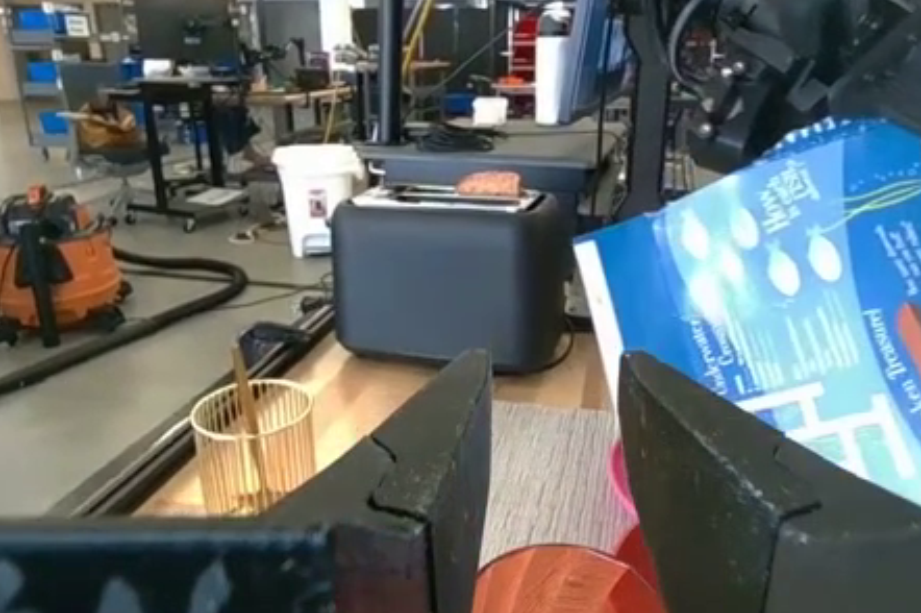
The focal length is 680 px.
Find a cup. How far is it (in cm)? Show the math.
Location: (255, 466)
Endpoints: (196, 447), (313, 447)
Span in the image = 313 - 196 = 117 px
Actual span ~ 7.5 cm
Depth = focal length * actual span / span in the image = 680 * 7.5 / 117 = 43.6 cm
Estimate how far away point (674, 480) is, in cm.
8.1
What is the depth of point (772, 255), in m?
0.321
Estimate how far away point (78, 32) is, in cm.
499.6
